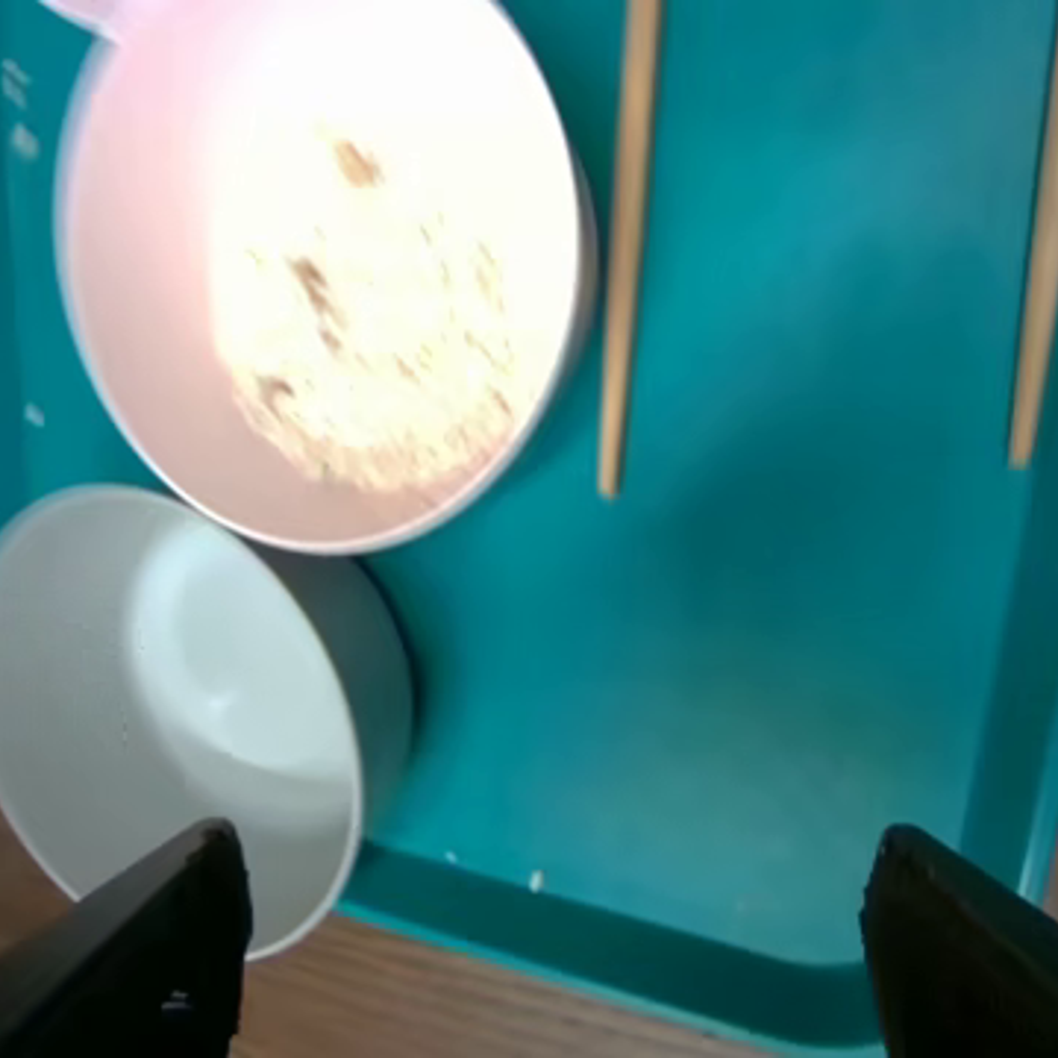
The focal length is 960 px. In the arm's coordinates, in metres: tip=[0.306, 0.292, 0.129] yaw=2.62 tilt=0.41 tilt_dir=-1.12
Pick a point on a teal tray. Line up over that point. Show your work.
Teal tray: at (759, 659)
Going straight down, the gripper lands at: (752, 572)
Error right in the picture ≈ 0.003 m
Error up in the picture ≈ -0.020 m
Picture right, in the arm's axes = (cos(yaw), sin(yaw)) = (cos(2.62), sin(2.62)) = (-0.867, 0.498)
Picture up, in the arm's axes = (-sin(yaw), cos(yaw)) = (-0.498, -0.867)
Move = error right · picture right + error up · picture up = 0.003 · (-0.867, 0.498) + (-0.020) · (-0.498, -0.867) = (0.007, 0.019) m
New position = tip + move = (0.306, 0.292) + (0.007, 0.019) = (0.313, 0.311) m
Distance to move = √(0.007² + 0.019²) = 0.02025 m
Lined up to begin with (within 0.02 m)? 0.02025 ≥ 0.02, so no
